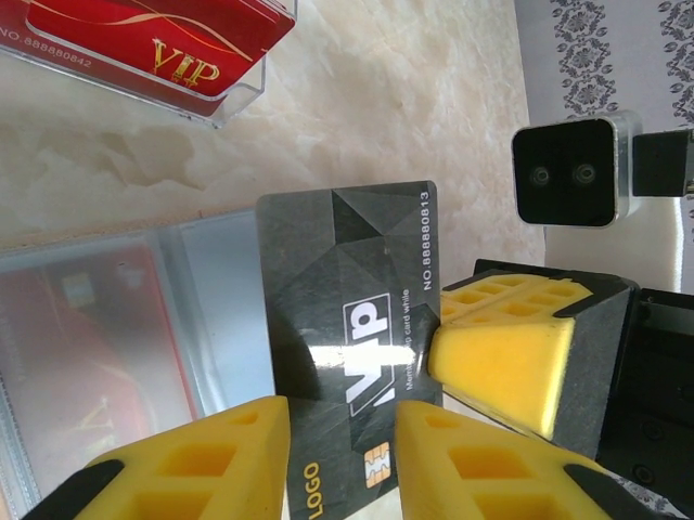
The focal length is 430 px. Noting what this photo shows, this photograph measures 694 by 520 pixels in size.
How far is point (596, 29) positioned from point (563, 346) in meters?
0.734

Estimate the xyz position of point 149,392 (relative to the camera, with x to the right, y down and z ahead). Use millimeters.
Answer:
(-70, 47, 155)

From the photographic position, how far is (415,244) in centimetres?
11.5

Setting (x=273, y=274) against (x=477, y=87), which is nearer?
(x=273, y=274)

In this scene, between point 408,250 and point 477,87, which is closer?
point 408,250

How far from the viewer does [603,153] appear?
0.154 m

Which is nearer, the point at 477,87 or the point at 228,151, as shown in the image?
the point at 228,151

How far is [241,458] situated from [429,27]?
0.435 m

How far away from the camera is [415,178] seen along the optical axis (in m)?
0.346

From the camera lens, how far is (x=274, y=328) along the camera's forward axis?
3.71 inches

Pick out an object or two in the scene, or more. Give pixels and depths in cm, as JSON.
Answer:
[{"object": "red credit card", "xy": [99, 359], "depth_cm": 14.4}]

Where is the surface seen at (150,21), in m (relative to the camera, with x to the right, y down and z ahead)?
(-0.066, -0.085, 0.147)

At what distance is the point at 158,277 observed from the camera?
0.163 metres

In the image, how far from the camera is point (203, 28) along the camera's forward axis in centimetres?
15.7

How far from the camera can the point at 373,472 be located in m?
0.115

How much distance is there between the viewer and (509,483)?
0.059m

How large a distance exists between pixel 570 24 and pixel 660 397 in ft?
2.384

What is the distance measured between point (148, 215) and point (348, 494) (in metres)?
0.129
